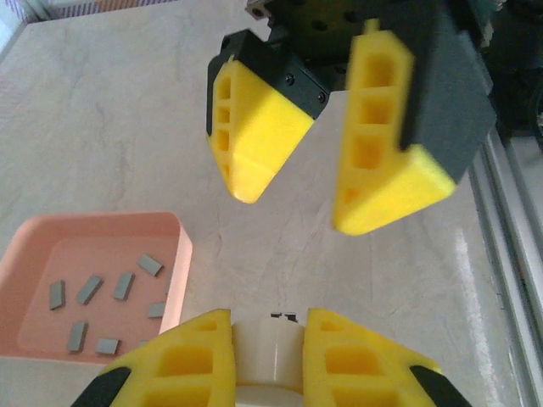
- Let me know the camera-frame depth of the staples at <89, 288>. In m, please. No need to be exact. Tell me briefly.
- The depth is 0.32m.
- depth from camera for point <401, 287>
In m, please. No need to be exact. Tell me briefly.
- About 0.27m from the camera.
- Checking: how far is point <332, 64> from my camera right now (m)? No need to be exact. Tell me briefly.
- Roughly 0.16m.
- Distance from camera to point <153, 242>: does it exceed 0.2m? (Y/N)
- Y
